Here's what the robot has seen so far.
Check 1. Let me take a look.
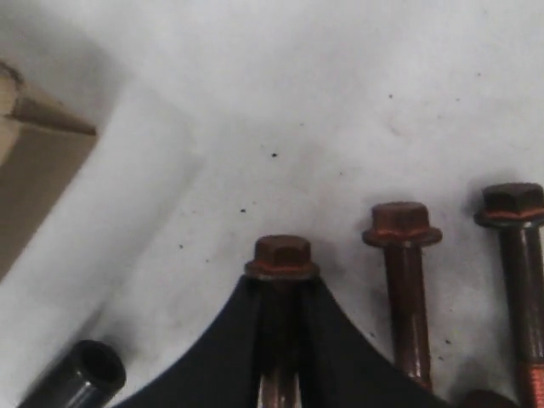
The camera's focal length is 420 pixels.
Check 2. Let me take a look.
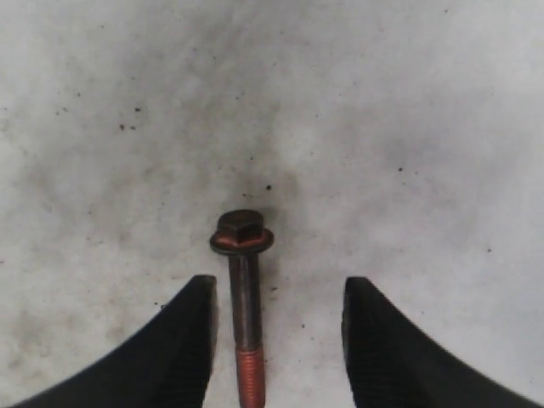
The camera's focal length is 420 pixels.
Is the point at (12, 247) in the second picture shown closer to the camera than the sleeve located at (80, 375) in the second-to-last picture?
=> no
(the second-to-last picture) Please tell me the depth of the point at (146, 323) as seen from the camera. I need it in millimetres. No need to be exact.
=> approx. 125 mm
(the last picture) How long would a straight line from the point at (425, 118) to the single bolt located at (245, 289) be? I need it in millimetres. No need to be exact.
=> approx. 81 mm
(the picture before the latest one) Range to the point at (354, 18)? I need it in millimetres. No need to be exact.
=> approx. 119 mm
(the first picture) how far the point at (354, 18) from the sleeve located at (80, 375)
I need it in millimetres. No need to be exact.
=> approx. 122 mm
